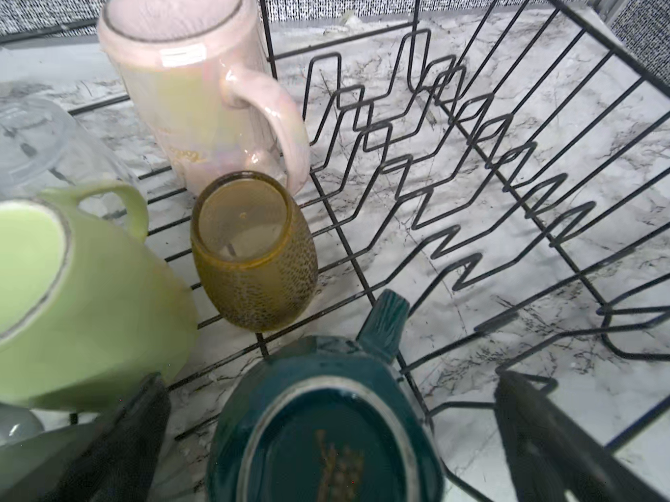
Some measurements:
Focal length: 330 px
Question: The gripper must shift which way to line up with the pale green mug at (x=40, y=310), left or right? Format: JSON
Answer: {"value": "left"}

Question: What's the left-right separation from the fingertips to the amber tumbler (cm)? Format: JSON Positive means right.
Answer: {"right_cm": -3.4}

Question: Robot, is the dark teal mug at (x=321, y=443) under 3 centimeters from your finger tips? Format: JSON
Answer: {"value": true}

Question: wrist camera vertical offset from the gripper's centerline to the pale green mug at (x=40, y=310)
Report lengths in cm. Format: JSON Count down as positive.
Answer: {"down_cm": -0.8}

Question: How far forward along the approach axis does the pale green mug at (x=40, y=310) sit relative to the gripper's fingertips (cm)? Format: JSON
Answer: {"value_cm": 2.4}

